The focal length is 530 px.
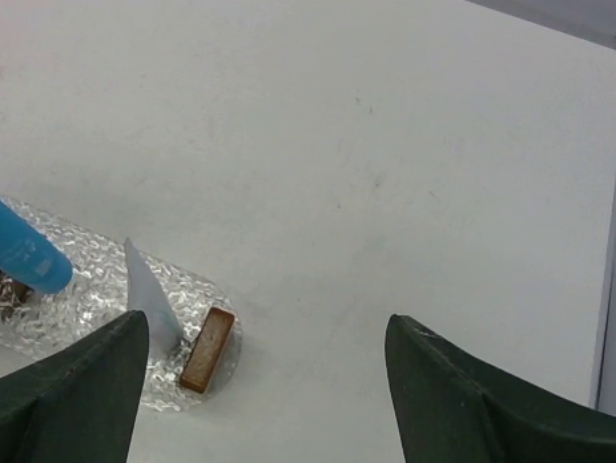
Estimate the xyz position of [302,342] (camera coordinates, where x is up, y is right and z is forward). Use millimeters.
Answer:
(-95, -5, 446)

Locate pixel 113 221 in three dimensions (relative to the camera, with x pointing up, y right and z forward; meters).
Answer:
(0.009, -0.173, 0.457)

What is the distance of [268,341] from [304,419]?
0.233 ft

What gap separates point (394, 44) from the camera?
0.56m

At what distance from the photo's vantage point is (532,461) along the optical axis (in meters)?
0.07

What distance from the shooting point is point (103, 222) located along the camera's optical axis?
1.494ft

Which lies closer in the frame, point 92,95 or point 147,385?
point 147,385

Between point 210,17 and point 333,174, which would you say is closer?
point 333,174

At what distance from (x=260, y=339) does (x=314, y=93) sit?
9.83 inches

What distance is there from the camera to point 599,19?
2.027ft

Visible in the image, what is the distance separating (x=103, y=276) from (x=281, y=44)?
0.959 ft

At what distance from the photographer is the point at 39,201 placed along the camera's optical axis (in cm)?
45.3

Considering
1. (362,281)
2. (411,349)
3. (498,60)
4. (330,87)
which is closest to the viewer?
(411,349)

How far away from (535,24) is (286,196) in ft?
1.15

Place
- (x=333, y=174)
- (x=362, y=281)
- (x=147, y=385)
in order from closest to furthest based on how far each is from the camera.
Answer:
(x=147, y=385), (x=362, y=281), (x=333, y=174)

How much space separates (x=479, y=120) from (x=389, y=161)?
109mm

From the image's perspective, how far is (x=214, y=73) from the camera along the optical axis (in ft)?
1.71

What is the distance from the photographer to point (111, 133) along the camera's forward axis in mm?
484

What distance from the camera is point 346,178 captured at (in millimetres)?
503

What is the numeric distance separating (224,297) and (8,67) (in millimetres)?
308

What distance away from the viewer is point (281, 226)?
18.82 inches

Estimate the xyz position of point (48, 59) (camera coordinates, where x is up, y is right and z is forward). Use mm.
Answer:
(168, -252, 501)

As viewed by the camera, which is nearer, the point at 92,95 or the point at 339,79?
the point at 92,95
